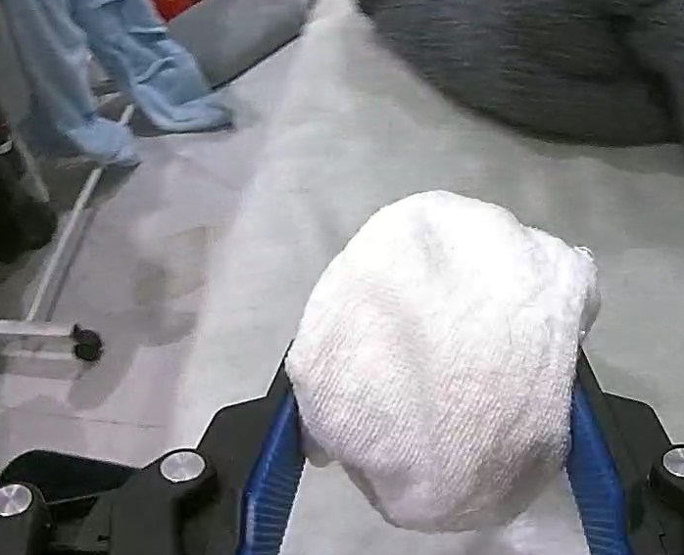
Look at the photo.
Distance from point [264, 69] to the white crumpled wad @ [445, 366]?

129.1cm

In this picture, how far from the camera is the white crumpled wad @ [445, 366]?

9.9cm

Looking at this photo, what's the depth of point [417, 395]?

9.9cm

